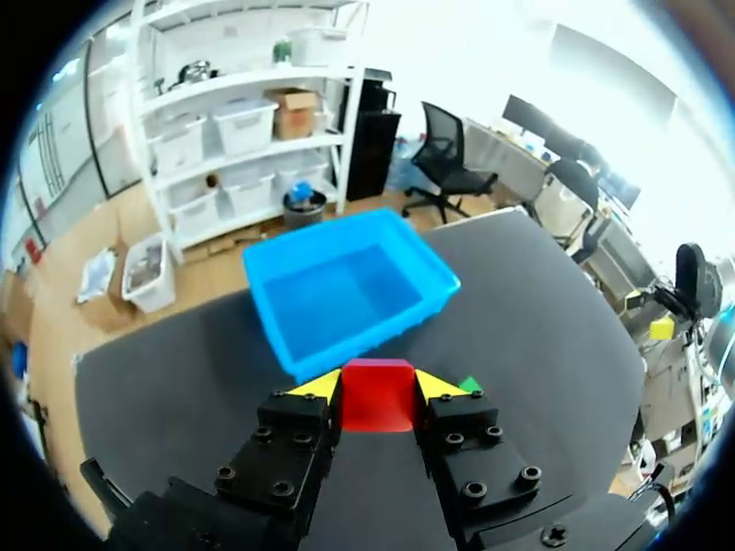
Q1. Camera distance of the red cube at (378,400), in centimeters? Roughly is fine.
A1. roughly 10 centimeters

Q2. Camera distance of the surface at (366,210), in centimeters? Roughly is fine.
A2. roughly 170 centimeters

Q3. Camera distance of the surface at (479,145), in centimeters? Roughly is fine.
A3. roughly 235 centimeters

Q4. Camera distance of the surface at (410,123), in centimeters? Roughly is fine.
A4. roughly 181 centimeters

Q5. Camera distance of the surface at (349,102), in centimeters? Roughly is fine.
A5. roughly 103 centimeters

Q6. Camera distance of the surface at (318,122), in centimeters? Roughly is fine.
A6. roughly 116 centimeters

